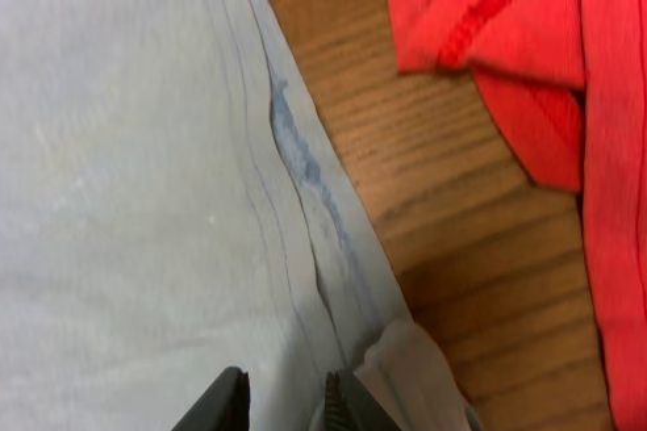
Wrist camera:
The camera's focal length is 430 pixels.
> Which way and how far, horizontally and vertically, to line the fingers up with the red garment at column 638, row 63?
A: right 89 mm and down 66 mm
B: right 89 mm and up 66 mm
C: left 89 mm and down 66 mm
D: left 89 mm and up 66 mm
B
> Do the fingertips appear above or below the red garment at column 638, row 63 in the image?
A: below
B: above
A
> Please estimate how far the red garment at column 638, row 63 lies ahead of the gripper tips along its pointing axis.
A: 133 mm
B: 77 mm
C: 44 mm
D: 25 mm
C
